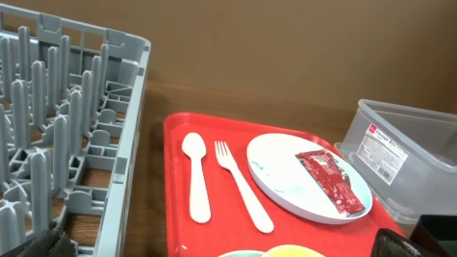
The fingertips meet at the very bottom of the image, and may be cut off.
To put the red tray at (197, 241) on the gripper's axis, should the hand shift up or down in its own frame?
Down.
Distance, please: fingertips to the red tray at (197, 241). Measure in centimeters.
22.3 cm.
